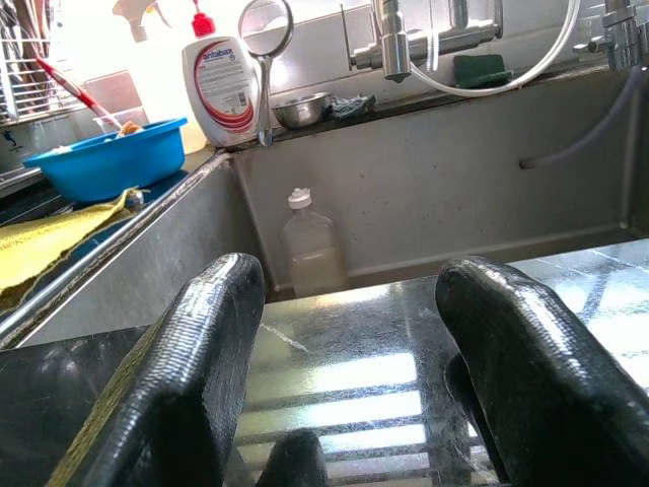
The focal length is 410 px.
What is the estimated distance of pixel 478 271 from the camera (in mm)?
84

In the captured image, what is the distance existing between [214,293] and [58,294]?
0.679ft

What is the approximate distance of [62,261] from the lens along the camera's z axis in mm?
268

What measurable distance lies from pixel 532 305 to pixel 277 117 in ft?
1.67

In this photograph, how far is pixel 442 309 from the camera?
3.96 inches

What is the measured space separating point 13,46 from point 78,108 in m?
0.09

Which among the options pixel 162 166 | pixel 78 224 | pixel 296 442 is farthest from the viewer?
pixel 162 166

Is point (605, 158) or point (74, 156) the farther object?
point (605, 158)

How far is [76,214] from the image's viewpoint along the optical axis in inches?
14.74

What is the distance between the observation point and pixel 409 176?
55.0cm

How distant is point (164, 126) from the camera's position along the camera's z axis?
1.342 feet

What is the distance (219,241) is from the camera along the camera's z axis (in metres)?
0.45

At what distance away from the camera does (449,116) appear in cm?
51.6

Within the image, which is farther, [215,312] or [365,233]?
[365,233]

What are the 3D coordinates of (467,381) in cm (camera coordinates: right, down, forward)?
(3.2, 3.2, 9.4)

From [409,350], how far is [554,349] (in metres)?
0.05

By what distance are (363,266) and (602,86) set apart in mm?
374

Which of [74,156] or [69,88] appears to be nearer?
[74,156]

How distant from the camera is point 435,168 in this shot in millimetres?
544

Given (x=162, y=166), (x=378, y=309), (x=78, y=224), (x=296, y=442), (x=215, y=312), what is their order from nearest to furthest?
1. (x=215, y=312)
2. (x=296, y=442)
3. (x=378, y=309)
4. (x=78, y=224)
5. (x=162, y=166)

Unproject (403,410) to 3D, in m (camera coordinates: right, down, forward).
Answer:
(0.017, 0.038, 0.092)

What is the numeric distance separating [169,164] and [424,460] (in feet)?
1.38

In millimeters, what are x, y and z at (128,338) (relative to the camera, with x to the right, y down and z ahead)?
(-74, 36, 150)
